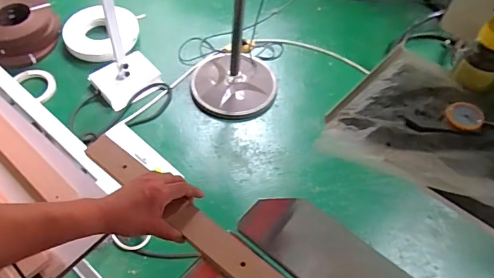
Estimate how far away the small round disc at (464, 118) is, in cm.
52.5
